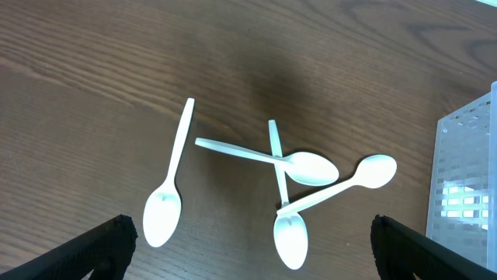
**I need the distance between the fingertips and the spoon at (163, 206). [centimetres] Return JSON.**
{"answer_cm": 19.6}

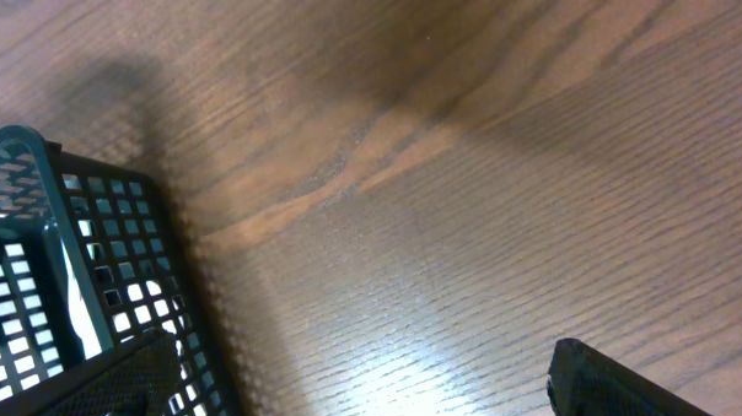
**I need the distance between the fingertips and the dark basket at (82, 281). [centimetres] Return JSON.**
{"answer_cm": 14.5}

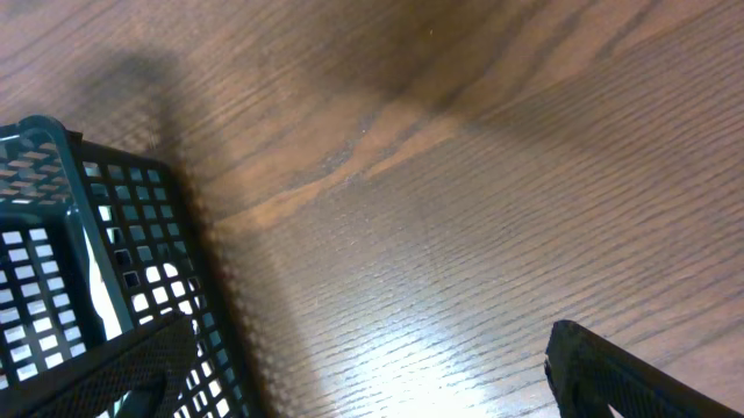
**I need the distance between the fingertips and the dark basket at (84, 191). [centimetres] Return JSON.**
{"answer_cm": 16.2}

